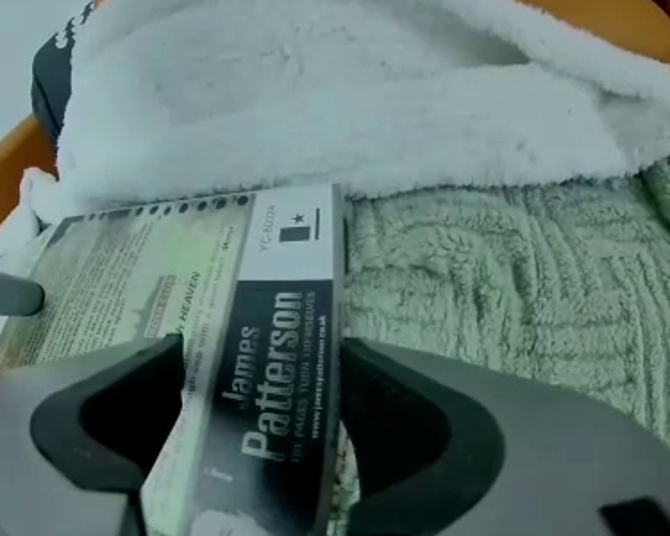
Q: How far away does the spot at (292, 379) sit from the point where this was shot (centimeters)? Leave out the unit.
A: 10.1
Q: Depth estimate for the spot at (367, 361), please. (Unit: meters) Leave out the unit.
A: 0.100
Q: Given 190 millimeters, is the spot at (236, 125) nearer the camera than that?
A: Yes
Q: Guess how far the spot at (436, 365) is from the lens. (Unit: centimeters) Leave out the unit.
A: 9.3
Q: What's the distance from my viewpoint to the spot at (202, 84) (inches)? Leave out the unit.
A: 5.1
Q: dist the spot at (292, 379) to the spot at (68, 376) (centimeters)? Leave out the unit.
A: 7.4
